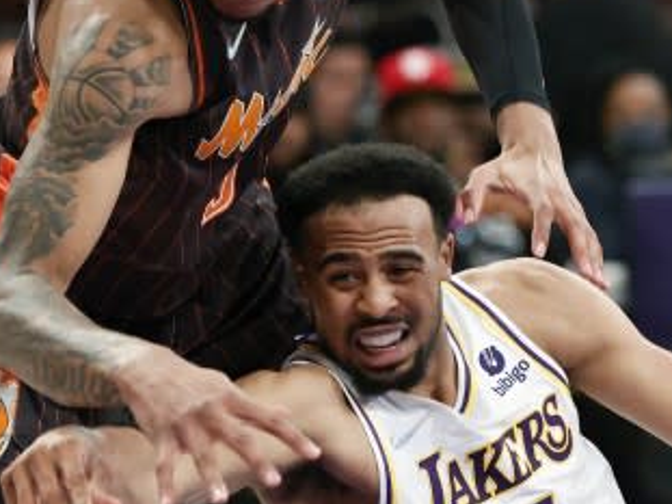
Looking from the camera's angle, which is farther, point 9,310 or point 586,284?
point 586,284

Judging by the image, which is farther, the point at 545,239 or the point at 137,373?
the point at 545,239

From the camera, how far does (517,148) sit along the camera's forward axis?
781 centimetres

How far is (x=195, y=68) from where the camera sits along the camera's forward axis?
686 centimetres

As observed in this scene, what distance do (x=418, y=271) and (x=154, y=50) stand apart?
79 cm

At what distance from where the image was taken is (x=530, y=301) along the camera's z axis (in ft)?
25.6

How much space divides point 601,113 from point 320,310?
8853 mm

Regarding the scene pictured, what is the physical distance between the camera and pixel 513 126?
7998 mm

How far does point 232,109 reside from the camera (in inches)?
279

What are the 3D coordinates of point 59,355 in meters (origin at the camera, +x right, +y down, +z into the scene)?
(-0.33, 0.12, 6.16)

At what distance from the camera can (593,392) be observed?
7.79 meters

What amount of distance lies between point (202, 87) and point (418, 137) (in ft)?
28.0

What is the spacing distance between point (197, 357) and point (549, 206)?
1.98 feet

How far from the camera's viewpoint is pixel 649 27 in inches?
667

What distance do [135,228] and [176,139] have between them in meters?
0.21

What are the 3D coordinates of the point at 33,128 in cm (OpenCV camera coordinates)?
(-43, -18, 737)

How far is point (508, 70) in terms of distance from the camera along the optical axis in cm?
819

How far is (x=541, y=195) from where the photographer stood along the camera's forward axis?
7.54 metres

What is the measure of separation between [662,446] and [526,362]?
7.23 meters

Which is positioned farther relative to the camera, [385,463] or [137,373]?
[385,463]

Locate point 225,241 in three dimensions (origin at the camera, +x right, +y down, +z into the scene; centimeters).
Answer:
(-16, -2, 761)
